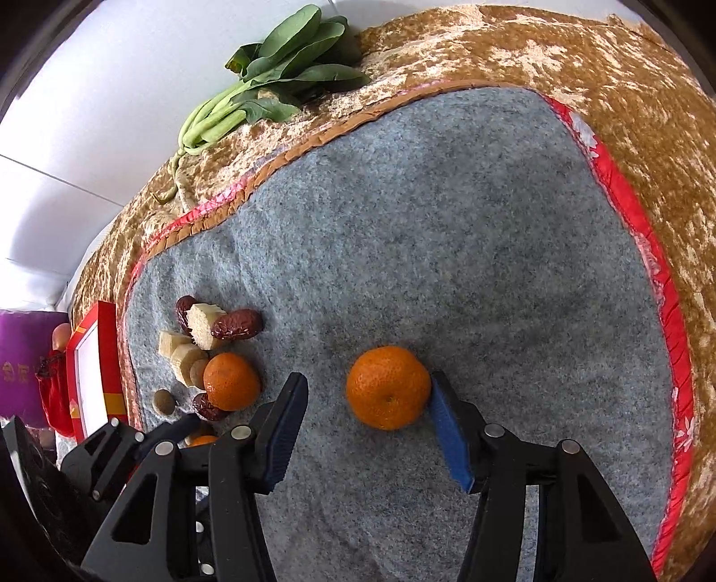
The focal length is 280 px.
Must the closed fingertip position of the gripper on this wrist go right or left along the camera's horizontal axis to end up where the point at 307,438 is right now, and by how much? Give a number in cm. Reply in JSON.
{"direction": "left", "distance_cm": 3.2}

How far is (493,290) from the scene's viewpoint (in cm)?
10.7

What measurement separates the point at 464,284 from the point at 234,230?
0.461 feet

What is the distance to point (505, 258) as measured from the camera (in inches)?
4.14

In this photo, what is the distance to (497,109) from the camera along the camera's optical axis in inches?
3.80

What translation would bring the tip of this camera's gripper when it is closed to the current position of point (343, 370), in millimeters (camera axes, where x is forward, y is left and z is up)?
(3, 12, 6)

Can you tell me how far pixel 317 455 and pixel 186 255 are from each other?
0.17 metres

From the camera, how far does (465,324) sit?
0.11 m

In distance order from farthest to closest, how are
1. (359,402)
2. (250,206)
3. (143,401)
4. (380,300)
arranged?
(143,401)
(250,206)
(380,300)
(359,402)

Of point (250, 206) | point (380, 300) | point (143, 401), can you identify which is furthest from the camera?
point (143, 401)

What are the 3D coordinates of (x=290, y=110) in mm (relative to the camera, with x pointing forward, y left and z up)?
(151, 53, 137)

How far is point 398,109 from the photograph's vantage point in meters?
0.12

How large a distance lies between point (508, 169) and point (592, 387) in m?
0.10

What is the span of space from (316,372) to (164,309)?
153mm

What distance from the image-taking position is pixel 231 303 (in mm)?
161

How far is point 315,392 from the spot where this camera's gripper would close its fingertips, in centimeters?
2.9

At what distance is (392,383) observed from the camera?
0.335 feet

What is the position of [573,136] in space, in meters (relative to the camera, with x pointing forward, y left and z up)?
(0.084, -0.100, 0.082)

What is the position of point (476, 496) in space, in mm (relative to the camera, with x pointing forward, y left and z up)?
(92, -49, -83)

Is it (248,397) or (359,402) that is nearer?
(359,402)

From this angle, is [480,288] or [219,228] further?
[219,228]

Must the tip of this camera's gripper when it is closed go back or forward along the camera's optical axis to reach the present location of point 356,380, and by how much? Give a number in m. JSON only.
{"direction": "back", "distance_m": 0.023}

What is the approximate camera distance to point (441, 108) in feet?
0.35

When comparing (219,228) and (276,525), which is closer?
(276,525)

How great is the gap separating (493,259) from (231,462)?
0.396ft

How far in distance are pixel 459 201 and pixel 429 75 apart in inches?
3.94

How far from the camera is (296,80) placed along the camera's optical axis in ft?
0.41
